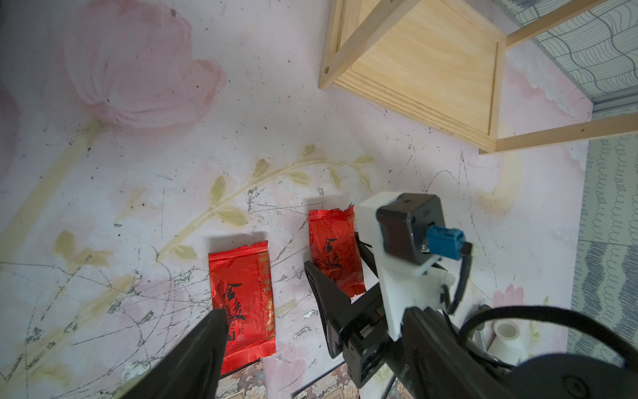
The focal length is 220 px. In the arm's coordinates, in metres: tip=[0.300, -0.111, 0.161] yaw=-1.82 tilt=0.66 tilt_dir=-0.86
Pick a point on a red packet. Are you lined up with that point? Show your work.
Red packet: pixel (240, 266)
Where the gripper would land if lowered straight down: (258, 257)
Error right in the picture ≈ -0.017 m
Error up in the picture ≈ -0.005 m
Picture right, in the arm's axes = (cos(yaw), sin(yaw)) = (cos(-1.82), sin(-1.82)) = (-0.247, -0.969)
Picture up, in the arm's axes = (-sin(yaw), cos(yaw)) = (0.969, -0.247)
Move = error right × picture right + error up × picture up = -0.017 × (-0.247, -0.969) + (-0.005) × (0.969, -0.247) = (-0.001, 0.018) m
Target = tip + move = (0.300, -0.111) + (-0.001, 0.018) = (0.299, -0.093) m
Length of the move = √((-0.001)² + 0.018²) = 0.018 m
Lined up (within 0.02 m)? 0.018 < 0.02, so yes
